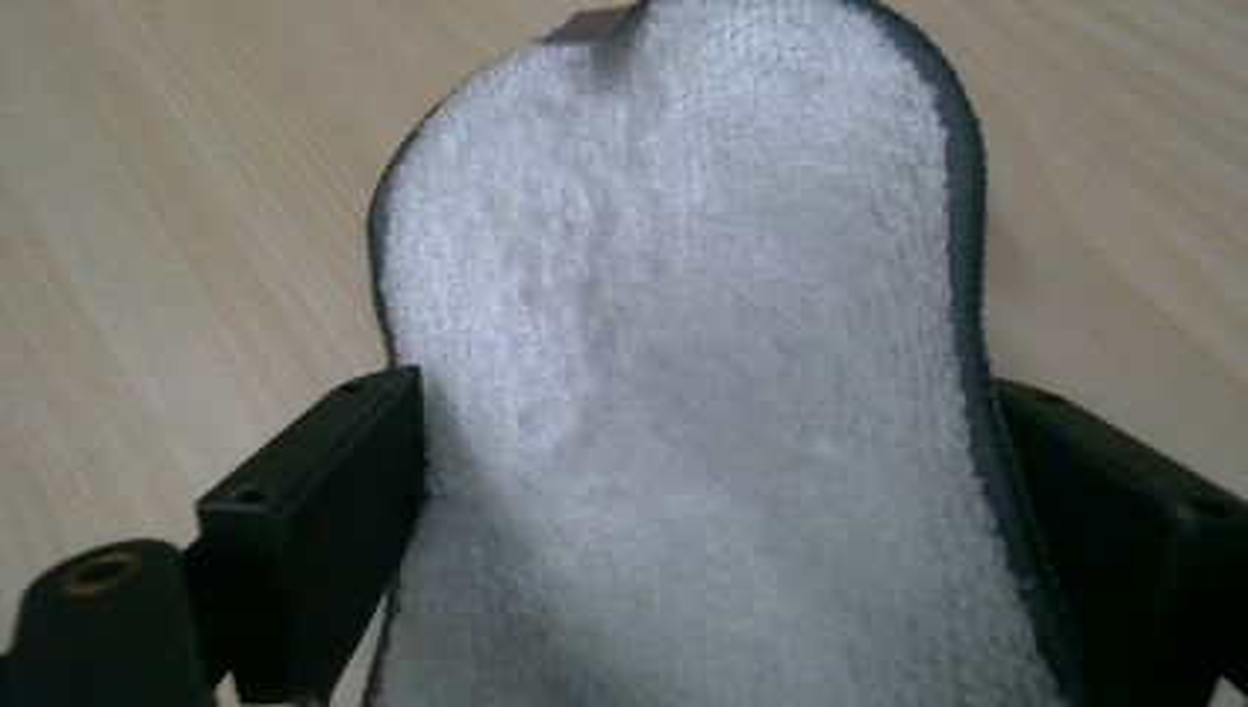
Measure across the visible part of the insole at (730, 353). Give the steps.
Physical size ≈ 7.9 cm
Edges: (395, 353), (978, 353)
Size in the image = 978 - 395 = 583 px
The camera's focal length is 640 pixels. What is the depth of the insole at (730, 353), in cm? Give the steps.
Depth = focal length · physical size / size in the image = 640 · 7.9 / 583 = 8.7 cm
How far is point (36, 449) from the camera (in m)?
0.113
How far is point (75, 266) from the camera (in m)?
0.125
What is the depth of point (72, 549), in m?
0.108
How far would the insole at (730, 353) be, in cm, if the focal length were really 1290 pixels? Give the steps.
Depth = focal length · physical size / size in the image = 1290 · 7.9 / 583 = 17.5 cm
